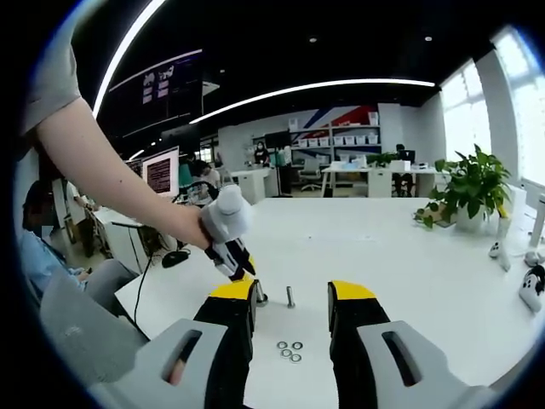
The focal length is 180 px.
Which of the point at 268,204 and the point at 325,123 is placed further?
the point at 325,123

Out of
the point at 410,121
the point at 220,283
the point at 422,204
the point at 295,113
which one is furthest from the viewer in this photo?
the point at 295,113

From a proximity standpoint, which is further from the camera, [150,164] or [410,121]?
[410,121]

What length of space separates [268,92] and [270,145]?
4.572ft

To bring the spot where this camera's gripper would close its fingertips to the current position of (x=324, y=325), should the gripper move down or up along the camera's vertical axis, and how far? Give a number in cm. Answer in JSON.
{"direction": "down", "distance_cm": 18.4}

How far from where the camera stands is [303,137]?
5.74m

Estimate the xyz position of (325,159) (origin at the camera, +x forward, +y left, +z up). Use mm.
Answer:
(5647, -1226, 1406)

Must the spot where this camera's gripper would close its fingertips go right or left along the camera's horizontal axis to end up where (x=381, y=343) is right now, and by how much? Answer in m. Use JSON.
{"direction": "right", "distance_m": 0.024}

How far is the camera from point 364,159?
3.27 meters

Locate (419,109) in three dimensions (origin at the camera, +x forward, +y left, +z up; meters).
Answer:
(4.029, -4.212, 3.001)

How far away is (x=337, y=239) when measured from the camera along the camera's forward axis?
64.5 centimetres

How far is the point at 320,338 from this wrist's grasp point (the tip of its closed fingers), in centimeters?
23.7

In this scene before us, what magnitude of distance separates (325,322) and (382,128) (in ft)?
19.51

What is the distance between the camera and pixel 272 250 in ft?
1.99

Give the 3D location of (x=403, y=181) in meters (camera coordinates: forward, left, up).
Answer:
(3.399, -2.562, 0.489)

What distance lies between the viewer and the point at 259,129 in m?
5.86

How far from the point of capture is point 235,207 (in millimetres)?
241

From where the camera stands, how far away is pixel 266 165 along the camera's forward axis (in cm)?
519.8

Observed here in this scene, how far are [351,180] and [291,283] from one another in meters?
4.91

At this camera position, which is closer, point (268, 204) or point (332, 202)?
point (332, 202)

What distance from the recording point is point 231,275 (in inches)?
11.50

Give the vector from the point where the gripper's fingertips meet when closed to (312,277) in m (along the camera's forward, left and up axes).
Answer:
(0.320, -0.053, -0.142)

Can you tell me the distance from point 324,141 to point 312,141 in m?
0.37

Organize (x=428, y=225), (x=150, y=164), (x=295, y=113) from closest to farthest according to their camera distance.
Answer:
(x=428, y=225), (x=150, y=164), (x=295, y=113)

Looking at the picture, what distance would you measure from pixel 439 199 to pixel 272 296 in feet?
2.46

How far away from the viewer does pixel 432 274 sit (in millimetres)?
341

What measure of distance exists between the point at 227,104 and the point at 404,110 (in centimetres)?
547.9
